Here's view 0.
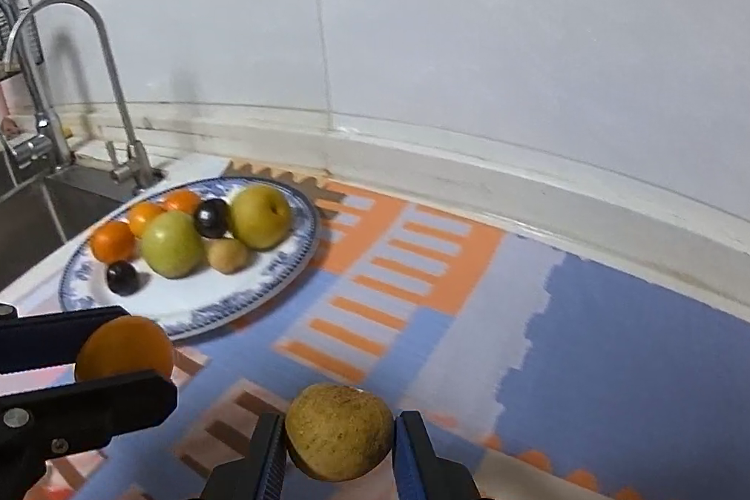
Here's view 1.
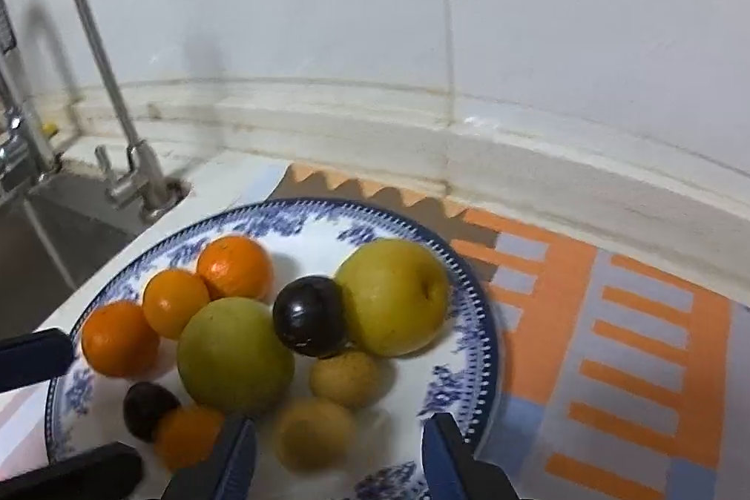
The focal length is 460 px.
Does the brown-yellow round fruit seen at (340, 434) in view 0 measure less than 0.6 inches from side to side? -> Nope.
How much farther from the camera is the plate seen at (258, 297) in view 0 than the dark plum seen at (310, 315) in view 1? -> 4.9 inches.
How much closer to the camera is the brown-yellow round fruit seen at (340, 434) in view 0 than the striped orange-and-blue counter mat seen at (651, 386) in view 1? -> 2.3 inches.
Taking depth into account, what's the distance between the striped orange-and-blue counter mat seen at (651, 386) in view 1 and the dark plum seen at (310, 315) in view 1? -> ~6.0 inches.
